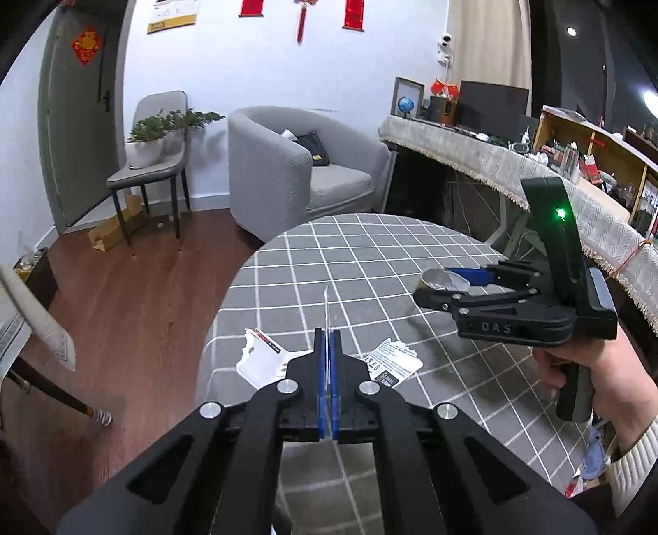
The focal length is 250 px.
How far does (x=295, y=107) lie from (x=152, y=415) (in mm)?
1663

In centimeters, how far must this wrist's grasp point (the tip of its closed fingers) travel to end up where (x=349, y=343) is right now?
9.0

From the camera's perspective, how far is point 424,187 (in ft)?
5.260

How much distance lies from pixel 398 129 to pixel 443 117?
385mm

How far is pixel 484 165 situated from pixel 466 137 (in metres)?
0.179

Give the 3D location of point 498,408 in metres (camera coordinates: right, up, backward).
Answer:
(0.153, -0.121, -0.162)

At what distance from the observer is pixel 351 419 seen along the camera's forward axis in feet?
0.225

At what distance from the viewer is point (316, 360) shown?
0.321 feet

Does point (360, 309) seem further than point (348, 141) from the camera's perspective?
No

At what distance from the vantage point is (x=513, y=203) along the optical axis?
95.4 centimetres

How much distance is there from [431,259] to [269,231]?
0.802m

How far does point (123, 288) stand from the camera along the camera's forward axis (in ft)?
2.885

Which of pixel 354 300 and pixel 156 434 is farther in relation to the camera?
pixel 156 434

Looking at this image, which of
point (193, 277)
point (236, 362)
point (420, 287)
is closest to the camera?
point (236, 362)

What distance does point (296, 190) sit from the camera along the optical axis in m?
0.857

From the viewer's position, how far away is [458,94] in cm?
127.7

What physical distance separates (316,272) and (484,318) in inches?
7.51

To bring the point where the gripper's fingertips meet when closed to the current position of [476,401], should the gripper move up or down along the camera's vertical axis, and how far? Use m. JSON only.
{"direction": "down", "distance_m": 0.077}

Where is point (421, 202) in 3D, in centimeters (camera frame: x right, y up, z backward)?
(67.6, 50.4, -167.3)

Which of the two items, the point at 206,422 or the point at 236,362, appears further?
the point at 236,362

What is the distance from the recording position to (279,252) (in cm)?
30.8

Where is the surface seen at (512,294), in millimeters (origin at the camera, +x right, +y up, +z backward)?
(134, -16, -146)

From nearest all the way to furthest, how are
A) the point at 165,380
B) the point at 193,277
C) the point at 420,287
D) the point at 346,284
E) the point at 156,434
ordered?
the point at 420,287, the point at 346,284, the point at 156,434, the point at 165,380, the point at 193,277

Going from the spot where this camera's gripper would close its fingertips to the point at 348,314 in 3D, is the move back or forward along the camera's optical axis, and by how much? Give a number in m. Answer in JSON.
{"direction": "forward", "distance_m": 0.111}

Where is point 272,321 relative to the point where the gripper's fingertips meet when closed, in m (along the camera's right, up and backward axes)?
(-0.050, -0.009, -0.093)

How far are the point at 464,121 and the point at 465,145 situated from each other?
662 millimetres

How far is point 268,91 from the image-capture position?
1.191m
